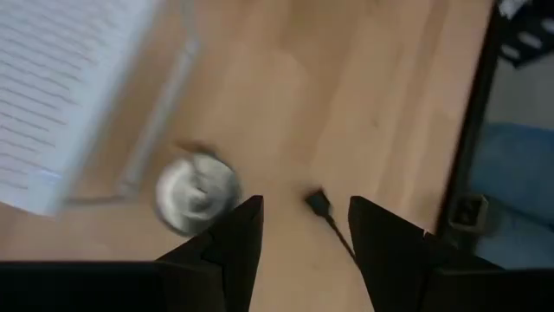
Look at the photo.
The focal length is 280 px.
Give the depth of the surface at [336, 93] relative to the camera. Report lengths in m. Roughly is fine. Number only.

0.38

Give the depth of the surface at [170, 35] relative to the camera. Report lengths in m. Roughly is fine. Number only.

0.35

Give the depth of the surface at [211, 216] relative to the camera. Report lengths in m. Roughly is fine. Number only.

0.25

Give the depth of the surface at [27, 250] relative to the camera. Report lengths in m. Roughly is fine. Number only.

0.30

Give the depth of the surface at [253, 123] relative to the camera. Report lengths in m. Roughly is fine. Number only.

0.35

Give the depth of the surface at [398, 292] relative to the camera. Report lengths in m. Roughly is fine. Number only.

0.07

